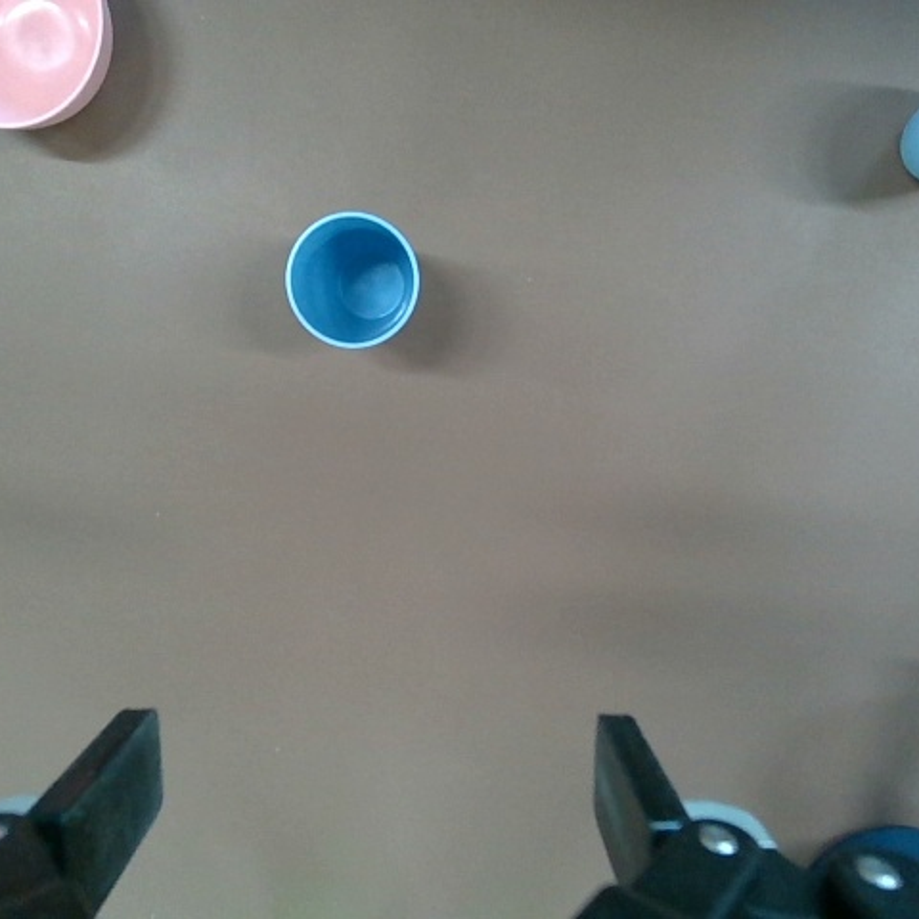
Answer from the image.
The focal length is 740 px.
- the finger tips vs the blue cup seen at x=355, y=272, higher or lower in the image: lower
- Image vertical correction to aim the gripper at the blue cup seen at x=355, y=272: up
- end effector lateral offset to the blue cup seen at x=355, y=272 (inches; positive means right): -1.7
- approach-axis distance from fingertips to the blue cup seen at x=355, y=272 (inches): 15.4
